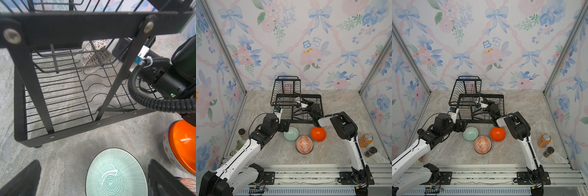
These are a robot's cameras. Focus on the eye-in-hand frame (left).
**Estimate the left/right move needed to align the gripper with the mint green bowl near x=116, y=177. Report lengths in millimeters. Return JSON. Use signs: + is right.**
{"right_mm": 49}

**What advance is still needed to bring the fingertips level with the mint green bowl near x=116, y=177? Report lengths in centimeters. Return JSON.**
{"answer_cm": 8.3}

